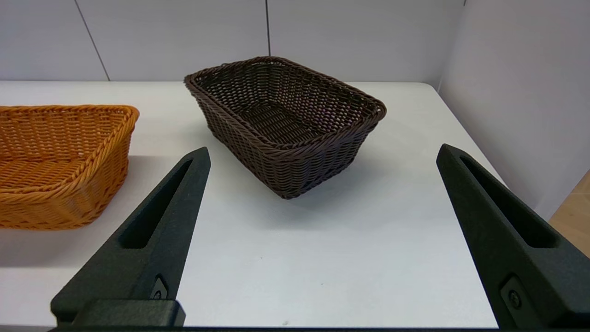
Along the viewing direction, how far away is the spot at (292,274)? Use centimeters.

The depth is 29.5 cm.

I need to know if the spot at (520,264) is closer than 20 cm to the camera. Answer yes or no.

yes

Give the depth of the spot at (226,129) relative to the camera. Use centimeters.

Maybe 41.2 cm.

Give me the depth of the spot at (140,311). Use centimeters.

Approximately 5.9 cm.

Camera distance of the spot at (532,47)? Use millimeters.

Its depth is about 391 mm.

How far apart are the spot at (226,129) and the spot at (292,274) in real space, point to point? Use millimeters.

Close to 218 mm.

